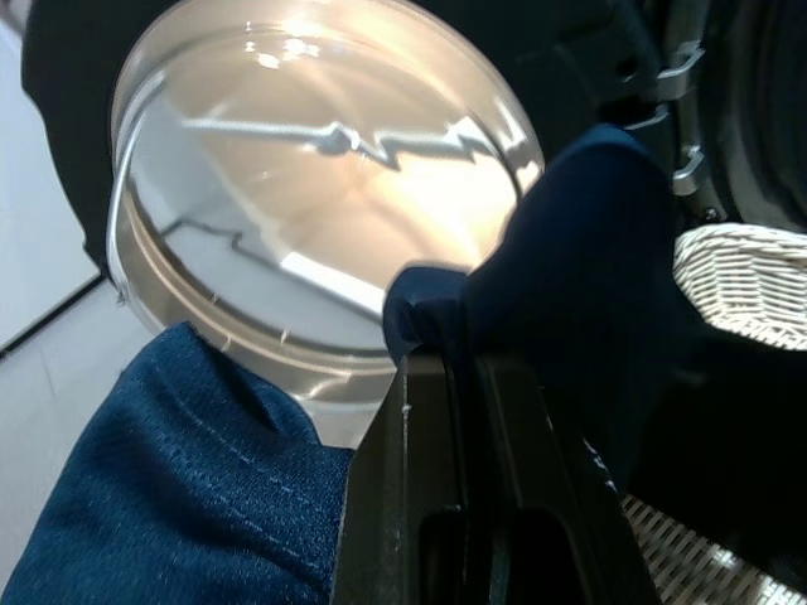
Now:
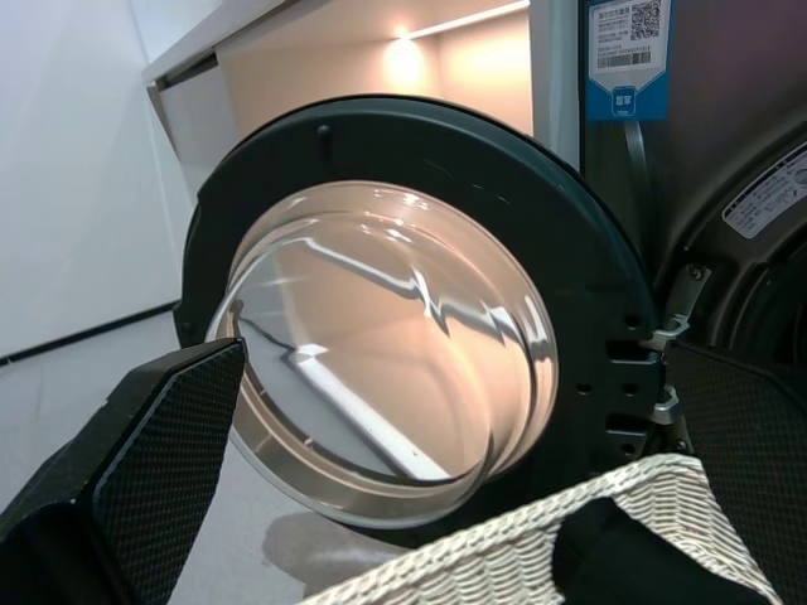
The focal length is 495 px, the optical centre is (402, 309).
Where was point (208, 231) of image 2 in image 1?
[63, 136]
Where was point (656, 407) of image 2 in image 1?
[675, 176]
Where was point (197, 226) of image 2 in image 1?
[47, 135]
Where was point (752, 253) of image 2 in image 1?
out of view
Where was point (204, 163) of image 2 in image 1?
hidden
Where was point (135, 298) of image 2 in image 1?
hidden
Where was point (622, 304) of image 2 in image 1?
[607, 48]
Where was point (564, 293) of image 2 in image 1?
[526, 59]
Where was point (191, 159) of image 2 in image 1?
hidden
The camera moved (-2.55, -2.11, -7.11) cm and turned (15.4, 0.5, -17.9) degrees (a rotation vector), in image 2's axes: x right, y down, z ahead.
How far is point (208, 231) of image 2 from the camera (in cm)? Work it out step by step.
Match in image 1: (63, 136)
Lens distortion: small
With the camera's turn undone = (63, 136) rotated by (-15.4, -0.5, 17.9) degrees = (128, 186)
Shift in x = 128 - 208 = -80 px
Pixels from centre = 128 - 402 = -274 px
Depth = (focal length * move right - pixels from centre * move ahead) / shift = (495 * (-2.55) - (-274) * (-7.11)) / (-80) = (-1262.25 - 1948.14) / (-80) = -3210.39 / (-80) = 40.1 cm
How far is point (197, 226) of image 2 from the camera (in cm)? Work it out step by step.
Match in image 1: (47, 135)
Lens distortion: too large to triangulate
Depth: about 39.9 cm
